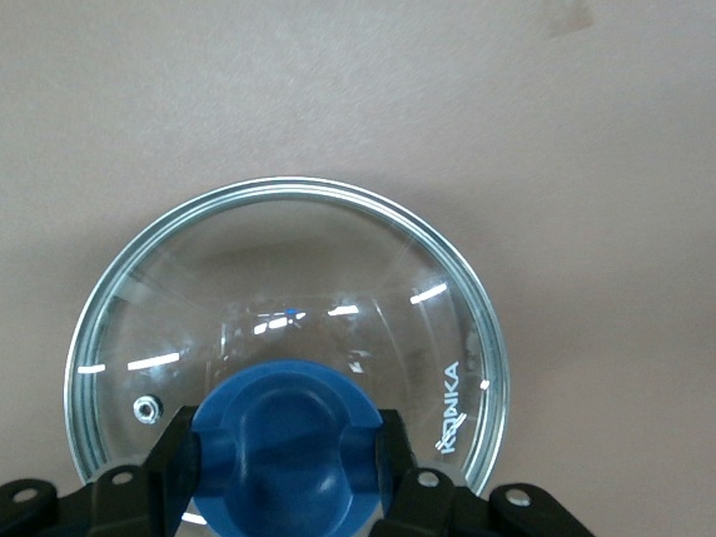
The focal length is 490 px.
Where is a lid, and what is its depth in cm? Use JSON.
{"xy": [269, 268], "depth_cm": 19.0}
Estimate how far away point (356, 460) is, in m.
0.136
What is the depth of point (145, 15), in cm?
18.4
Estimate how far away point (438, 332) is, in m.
0.194
